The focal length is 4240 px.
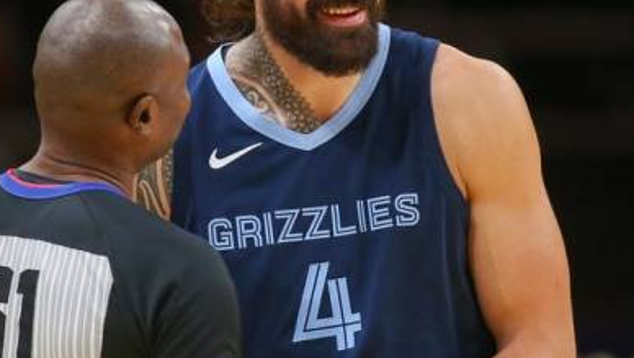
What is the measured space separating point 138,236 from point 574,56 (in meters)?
13.2

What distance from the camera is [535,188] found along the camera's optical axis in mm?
8665

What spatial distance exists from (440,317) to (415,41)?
2.37 ft

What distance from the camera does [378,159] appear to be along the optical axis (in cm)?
879

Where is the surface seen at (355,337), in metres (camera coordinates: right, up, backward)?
(0.08, -0.32, -8.58)

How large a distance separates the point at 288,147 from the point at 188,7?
38.1ft

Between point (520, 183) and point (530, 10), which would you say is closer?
point (520, 183)

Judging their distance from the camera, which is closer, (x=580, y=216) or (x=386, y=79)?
(x=386, y=79)

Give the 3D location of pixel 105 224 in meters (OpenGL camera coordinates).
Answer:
(-0.33, -0.07, -6.70)

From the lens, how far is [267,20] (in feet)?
29.8

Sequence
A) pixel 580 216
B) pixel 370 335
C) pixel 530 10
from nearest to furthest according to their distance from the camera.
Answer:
1. pixel 370 335
2. pixel 580 216
3. pixel 530 10

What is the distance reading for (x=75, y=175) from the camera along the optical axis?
6.93 m

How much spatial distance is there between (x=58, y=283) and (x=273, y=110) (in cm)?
242

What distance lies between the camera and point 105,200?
22.3ft

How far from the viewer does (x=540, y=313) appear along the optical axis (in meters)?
8.55

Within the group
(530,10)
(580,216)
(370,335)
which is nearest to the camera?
(370,335)

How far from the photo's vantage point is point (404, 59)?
29.6ft

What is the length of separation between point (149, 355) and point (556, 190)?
12625mm

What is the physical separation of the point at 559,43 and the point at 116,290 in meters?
13.4

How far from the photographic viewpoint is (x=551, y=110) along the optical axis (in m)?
19.6

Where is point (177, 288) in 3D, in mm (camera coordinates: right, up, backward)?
(-216, -169, -6557)

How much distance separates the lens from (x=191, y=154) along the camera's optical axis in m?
8.94

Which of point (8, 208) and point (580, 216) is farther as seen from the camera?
point (580, 216)
